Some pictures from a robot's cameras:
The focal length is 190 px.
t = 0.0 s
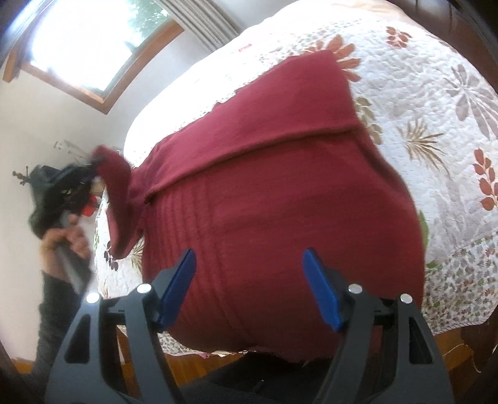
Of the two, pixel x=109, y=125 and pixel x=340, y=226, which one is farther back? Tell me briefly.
I think pixel x=109, y=125.

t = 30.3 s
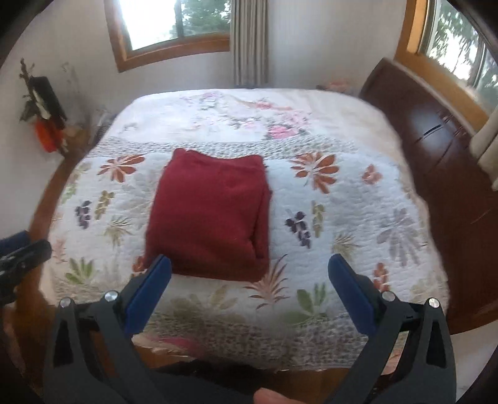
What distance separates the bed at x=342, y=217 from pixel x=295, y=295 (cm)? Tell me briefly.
Around 24.5 cm, point to point.

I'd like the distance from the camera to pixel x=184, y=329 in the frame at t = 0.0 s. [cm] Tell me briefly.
Its depth is about 27.6 cm.

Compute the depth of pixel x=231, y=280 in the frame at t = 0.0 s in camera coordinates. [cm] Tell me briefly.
About 21.8 cm.

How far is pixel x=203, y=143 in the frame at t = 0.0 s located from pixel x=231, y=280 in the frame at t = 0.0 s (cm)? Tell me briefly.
My estimate is 20.9 cm.

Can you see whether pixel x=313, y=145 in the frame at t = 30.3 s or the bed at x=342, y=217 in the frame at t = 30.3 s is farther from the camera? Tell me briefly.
I'd go with pixel x=313, y=145 in the frame at t = 30.3 s.

